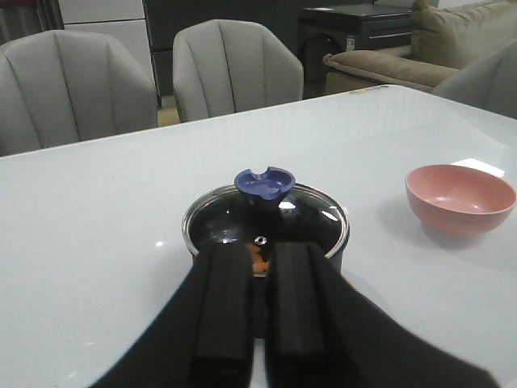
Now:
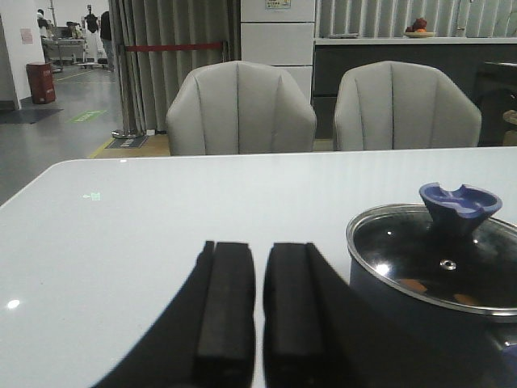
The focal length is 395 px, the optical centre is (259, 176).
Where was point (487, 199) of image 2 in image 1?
[285, 178]
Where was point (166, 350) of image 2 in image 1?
on the gripper
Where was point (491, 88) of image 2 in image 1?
[312, 33]
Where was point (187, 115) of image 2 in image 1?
[6, 101]
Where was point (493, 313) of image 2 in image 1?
hidden
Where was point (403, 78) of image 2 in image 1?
[232, 36]
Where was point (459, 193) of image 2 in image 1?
[265, 175]
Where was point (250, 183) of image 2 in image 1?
[93, 175]
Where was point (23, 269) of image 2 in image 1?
out of view
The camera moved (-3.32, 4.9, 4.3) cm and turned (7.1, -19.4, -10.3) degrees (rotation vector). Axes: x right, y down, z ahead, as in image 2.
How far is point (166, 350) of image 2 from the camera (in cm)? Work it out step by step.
Same point in image 1: it moves with the camera, so can't triangulate
Depth by eye ~ 7.0 cm
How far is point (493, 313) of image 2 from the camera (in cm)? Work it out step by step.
Same point in image 1: hidden, so can't triangulate
Depth by eye ~ 26.3 cm
